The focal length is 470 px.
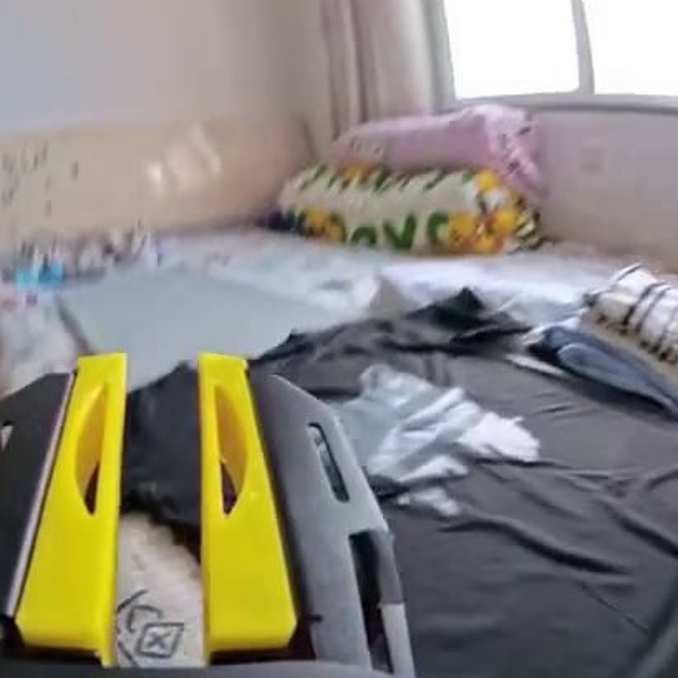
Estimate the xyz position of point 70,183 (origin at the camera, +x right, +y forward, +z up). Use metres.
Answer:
(-1.359, 2.081, 0.856)

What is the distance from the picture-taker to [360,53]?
2.592m

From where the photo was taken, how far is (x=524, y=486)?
0.480m

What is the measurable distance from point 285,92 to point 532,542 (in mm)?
3267

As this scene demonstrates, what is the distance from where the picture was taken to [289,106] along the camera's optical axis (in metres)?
3.069

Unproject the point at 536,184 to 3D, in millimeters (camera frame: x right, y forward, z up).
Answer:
(955, 2101, 688)

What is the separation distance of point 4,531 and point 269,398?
62 mm

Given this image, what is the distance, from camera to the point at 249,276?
1.506 m

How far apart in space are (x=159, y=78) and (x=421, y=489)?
2746 mm

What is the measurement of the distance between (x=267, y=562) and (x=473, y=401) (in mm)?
628

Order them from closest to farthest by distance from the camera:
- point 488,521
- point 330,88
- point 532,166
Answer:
point 488,521, point 532,166, point 330,88

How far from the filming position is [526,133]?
2.032 meters

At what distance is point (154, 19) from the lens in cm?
223.3

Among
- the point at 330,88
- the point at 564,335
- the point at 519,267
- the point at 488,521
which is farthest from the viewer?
the point at 330,88

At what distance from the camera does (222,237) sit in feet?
7.753

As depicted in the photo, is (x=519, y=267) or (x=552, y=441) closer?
(x=552, y=441)

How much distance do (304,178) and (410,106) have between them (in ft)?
2.545

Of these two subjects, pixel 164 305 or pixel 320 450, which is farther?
pixel 164 305

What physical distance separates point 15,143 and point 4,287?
96.0 centimetres

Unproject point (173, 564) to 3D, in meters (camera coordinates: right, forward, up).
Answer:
(-0.138, 0.374, -0.207)

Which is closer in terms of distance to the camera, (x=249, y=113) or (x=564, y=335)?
(x=564, y=335)

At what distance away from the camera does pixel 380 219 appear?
1996 mm

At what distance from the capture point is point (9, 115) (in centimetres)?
180.0
